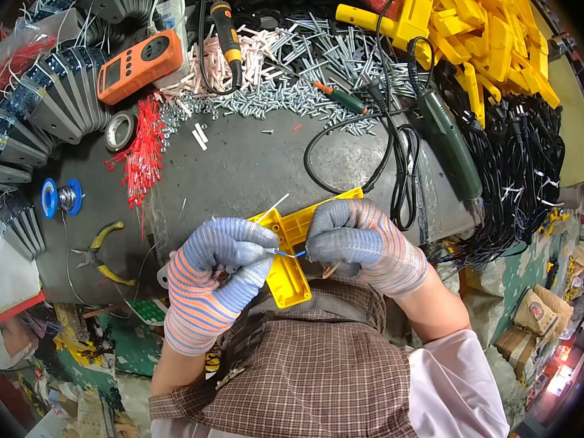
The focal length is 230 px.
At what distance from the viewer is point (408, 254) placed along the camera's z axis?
0.17 meters

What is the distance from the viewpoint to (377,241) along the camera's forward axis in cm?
15.8

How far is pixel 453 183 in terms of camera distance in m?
0.30

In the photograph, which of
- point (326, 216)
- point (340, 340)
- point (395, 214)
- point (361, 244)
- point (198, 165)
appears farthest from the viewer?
point (395, 214)

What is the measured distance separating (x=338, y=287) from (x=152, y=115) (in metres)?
0.40

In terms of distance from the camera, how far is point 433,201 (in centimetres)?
29.7

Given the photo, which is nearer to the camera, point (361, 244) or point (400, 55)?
point (361, 244)

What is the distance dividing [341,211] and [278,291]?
14.4cm

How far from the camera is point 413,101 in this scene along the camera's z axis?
27.8 centimetres

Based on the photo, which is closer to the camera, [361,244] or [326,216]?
[361,244]

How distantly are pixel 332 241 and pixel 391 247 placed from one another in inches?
1.95

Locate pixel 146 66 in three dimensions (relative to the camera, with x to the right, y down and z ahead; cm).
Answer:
(-17.1, -18.3, 17.8)

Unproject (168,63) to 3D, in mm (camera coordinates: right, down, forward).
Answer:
(-145, -188, 190)

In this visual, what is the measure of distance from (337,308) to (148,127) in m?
0.38

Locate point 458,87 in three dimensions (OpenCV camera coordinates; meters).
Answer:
(0.314, -0.239, 0.274)

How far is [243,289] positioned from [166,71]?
277mm

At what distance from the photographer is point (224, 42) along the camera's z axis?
6.35 inches

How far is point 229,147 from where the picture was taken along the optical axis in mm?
263

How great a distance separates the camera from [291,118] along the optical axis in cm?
26.7

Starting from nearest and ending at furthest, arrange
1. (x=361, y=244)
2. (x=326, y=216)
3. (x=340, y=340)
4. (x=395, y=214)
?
1. (x=361, y=244)
2. (x=326, y=216)
3. (x=340, y=340)
4. (x=395, y=214)

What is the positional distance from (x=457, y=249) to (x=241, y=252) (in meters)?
0.54

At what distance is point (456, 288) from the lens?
1.581 ft
